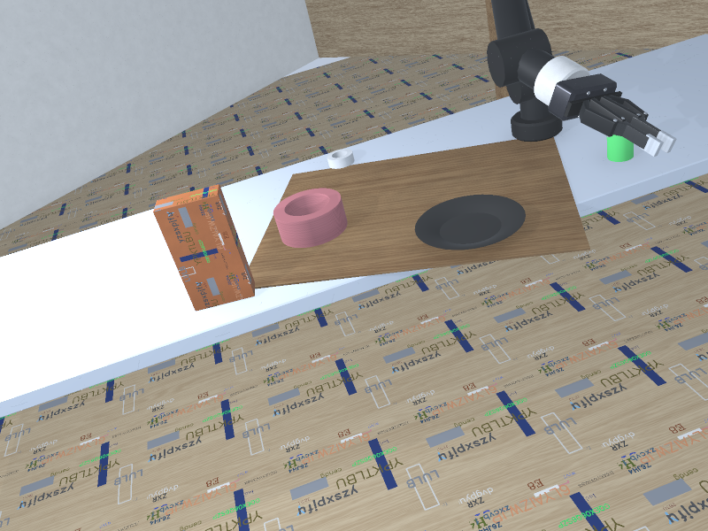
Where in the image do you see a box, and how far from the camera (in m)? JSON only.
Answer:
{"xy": [205, 247], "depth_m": 0.919}

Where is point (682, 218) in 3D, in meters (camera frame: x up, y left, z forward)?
(0.173, -1.203, 2.422)

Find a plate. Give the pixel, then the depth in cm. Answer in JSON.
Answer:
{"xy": [470, 222], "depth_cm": 100.2}

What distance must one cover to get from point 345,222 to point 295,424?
3.420ft

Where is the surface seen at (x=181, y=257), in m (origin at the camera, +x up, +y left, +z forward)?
(0.010, 0.240, 0.922)

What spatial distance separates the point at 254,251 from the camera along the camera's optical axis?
1.092 metres

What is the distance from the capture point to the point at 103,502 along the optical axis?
1.867 meters

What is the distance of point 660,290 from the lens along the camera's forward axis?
2106 millimetres

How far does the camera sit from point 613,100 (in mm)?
908

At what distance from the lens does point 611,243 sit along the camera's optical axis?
2.386 meters

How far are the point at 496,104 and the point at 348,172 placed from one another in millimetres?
380

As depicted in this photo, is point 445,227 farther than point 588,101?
Yes

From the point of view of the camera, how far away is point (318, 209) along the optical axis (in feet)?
3.695

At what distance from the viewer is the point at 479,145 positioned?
1.247 metres

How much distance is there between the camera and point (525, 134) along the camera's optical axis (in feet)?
3.951

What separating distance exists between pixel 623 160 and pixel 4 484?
1963mm

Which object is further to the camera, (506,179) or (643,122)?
(506,179)

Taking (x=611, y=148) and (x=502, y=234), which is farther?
(x=611, y=148)

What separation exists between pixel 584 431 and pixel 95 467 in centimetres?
141.5
